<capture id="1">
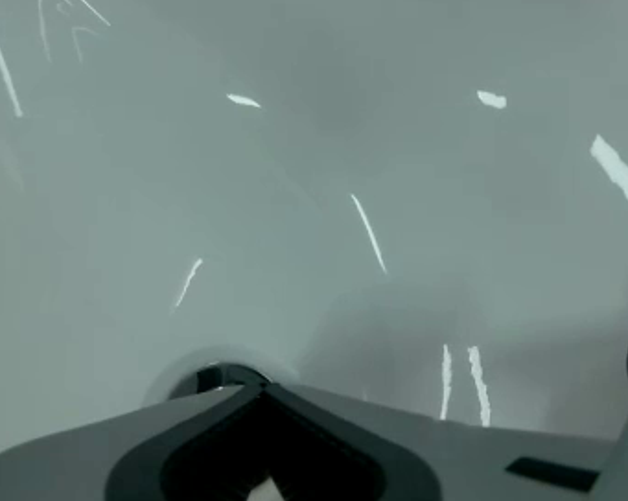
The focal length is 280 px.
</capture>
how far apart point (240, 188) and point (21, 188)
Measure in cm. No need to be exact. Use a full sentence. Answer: Point (21, 188) lies at a distance from point (240, 188) of about 14 centimetres.
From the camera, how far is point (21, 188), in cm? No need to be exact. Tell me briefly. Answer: Point (21, 188) is at a depth of 11 centimetres.
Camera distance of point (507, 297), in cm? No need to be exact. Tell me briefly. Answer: The camera depth at point (507, 297) is 19 centimetres.
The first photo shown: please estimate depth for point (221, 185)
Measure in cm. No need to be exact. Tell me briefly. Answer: The camera depth at point (221, 185) is 16 centimetres.
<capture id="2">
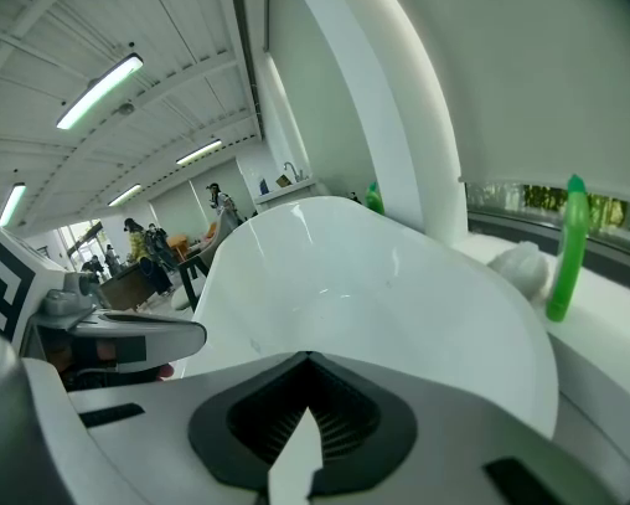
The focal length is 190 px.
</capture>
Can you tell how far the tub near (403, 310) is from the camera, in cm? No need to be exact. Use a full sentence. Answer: The camera sees the tub near (403, 310) at a depth of 54 centimetres.
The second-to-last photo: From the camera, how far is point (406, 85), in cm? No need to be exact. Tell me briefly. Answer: The depth of point (406, 85) is 18 centimetres.
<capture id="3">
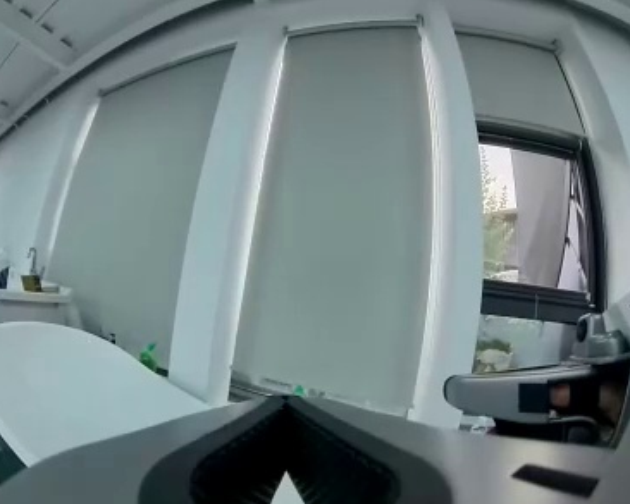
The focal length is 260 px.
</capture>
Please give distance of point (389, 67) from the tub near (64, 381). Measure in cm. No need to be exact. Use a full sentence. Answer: The 3D distance between point (389, 67) and the tub near (64, 381) comes to 210 centimetres.
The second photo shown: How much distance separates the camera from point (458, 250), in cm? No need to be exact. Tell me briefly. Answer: By my estimate, point (458, 250) is 51 centimetres from the camera.
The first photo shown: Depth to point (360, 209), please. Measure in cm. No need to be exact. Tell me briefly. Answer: The distance from the camera to point (360, 209) is 19 centimetres.
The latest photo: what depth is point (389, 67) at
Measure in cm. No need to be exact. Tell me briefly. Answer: The distance from the camera to point (389, 67) is 117 centimetres.
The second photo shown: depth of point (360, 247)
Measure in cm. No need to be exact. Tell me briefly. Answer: The z-distance from the camera to point (360, 247) is 79 centimetres.
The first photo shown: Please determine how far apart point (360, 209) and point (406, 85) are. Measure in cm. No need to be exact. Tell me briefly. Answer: From point (360, 209) to point (406, 85) it is 10 centimetres.
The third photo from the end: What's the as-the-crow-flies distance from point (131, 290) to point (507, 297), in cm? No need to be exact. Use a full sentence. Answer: In the real scene, point (131, 290) and point (507, 297) are separated by 25 centimetres, point to point.
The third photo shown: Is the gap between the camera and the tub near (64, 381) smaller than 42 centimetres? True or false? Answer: False
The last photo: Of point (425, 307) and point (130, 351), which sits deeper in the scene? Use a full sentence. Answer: Depth comparison of point (425, 307) and point (130, 351): the farther is point (130, 351).
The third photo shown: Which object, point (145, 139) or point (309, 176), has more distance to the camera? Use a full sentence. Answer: From the camera's viewpoint, the farther of point (145, 139) and point (309, 176) is point (145, 139).
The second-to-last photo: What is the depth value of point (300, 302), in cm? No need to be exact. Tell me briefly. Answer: The camera sees point (300, 302) at a depth of 100 centimetres.
